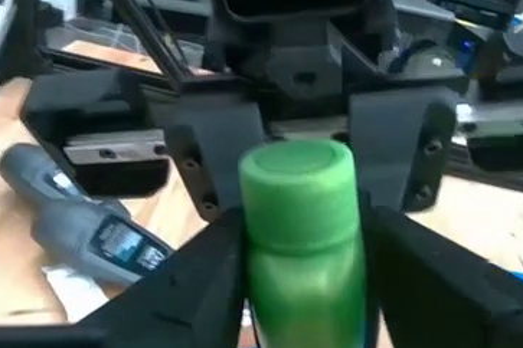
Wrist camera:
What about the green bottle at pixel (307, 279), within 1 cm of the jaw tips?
No.

